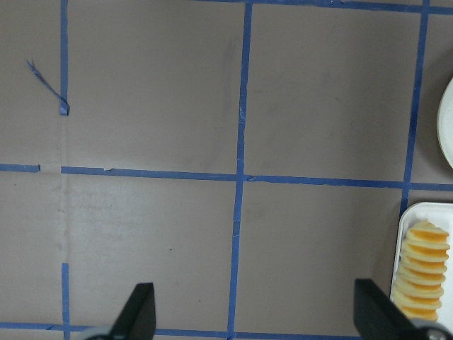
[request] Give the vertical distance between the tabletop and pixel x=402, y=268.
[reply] 1.2 inches.
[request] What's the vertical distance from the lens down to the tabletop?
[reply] 18.1 inches.
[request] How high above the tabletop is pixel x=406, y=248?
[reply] 1.1 inches.
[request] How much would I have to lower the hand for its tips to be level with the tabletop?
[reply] 12.1 inches.
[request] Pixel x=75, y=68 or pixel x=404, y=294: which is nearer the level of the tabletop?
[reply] Pixel x=75, y=68.
